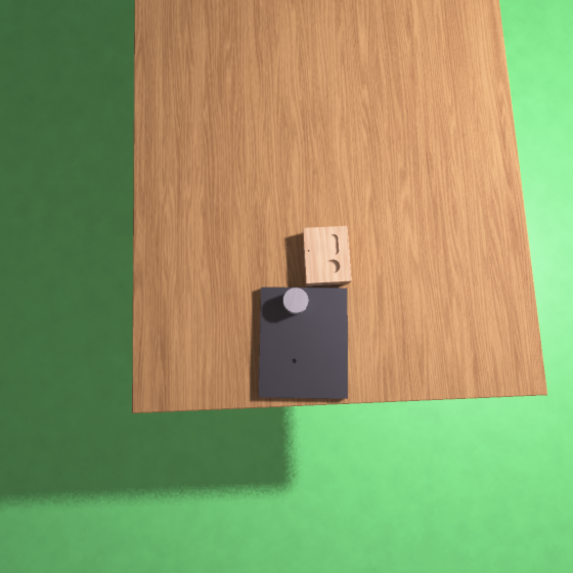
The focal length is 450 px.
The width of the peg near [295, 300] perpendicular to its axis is 4.4 centimeters.
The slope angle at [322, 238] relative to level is 0°.
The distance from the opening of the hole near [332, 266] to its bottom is 0.7 centimeters.
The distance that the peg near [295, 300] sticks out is 3.9 centimeters.
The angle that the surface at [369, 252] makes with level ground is 0°.
